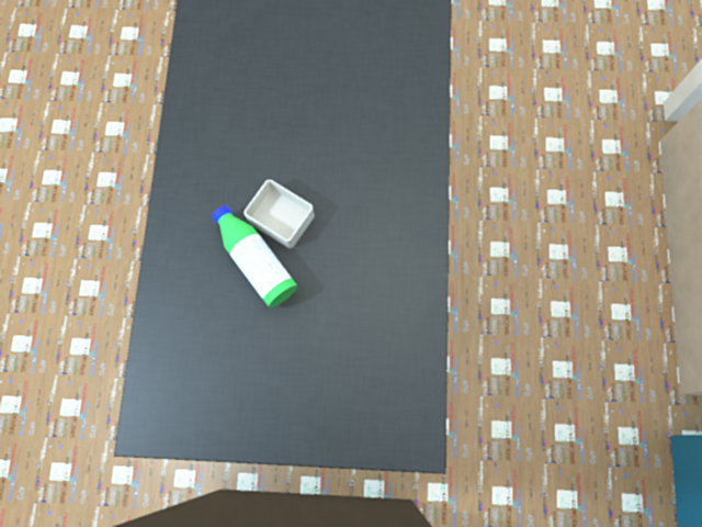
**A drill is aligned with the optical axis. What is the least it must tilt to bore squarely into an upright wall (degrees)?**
75°

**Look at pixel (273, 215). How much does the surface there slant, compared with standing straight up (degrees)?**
90°

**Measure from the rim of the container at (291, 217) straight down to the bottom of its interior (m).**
0.039 m

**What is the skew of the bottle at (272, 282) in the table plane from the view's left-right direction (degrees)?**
53°

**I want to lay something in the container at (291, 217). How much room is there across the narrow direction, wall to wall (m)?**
0.070 m

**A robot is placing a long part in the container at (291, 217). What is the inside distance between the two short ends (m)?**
0.088 m

